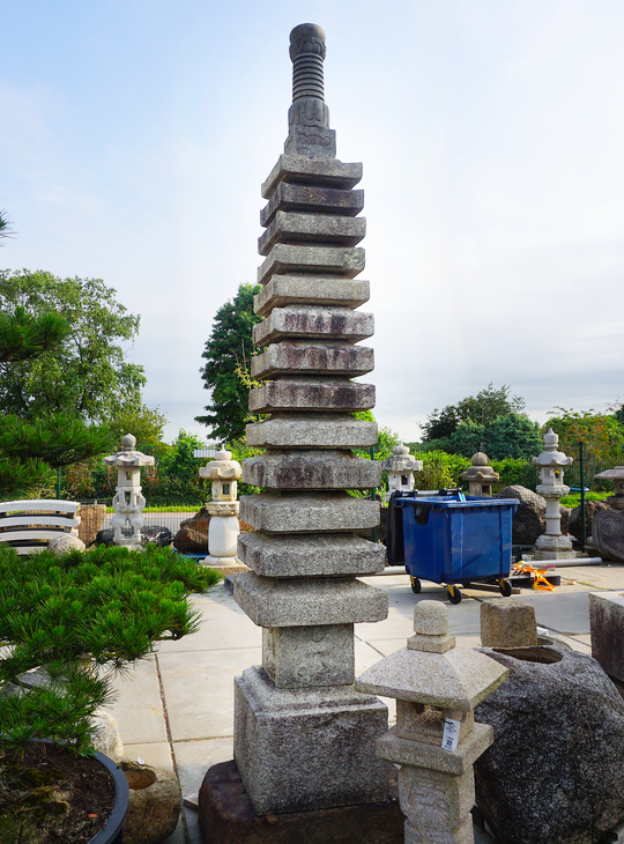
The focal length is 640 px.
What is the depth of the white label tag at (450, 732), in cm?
235.0
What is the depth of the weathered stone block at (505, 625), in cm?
349.6
